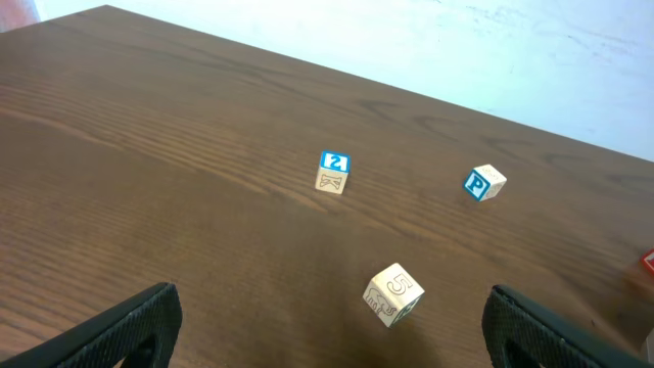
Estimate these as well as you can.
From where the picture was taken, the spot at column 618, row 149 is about 599 mm away.
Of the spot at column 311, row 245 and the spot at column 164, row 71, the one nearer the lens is the spot at column 311, row 245.
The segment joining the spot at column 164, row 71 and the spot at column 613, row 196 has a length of 655 mm.
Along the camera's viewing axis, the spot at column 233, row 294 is 244 mm out.
